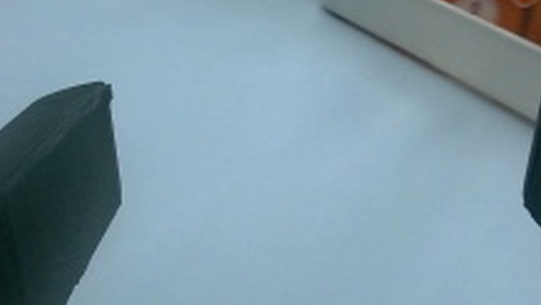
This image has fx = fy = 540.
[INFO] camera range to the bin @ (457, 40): 12.7 inches
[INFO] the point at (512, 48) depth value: 11.7 inches
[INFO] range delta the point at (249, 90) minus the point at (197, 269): 3.7 inches
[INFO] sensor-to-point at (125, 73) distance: 12.9 inches
